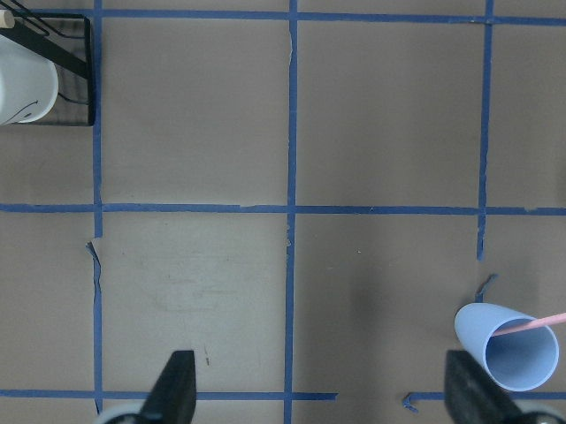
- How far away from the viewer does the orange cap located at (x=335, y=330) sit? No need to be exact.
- I can't tell, because I don't see any orange cap.
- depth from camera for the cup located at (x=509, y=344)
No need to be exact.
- I'd say 48 centimetres.
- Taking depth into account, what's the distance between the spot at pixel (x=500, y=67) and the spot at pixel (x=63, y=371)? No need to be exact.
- Looks like 67 centimetres.
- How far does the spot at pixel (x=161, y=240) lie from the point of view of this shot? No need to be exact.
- Estimated at 51 centimetres.
